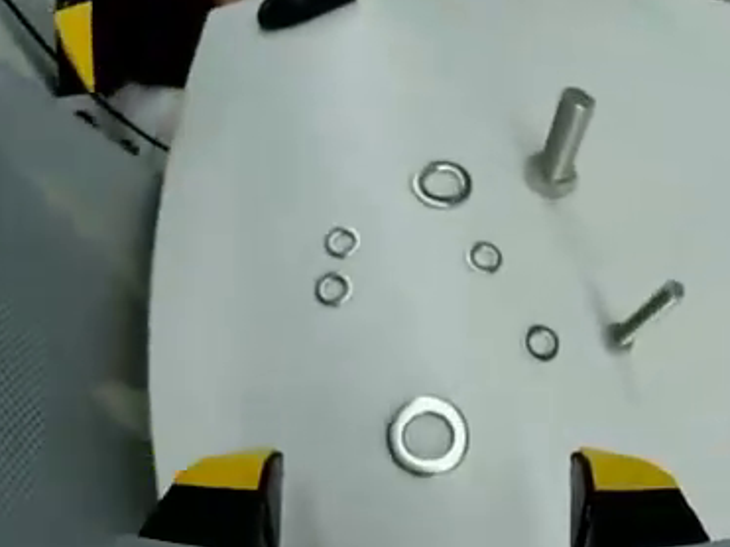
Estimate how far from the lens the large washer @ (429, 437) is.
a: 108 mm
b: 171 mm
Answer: b
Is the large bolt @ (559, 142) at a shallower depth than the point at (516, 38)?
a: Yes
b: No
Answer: a
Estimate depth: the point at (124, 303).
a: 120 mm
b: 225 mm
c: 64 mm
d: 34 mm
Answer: b
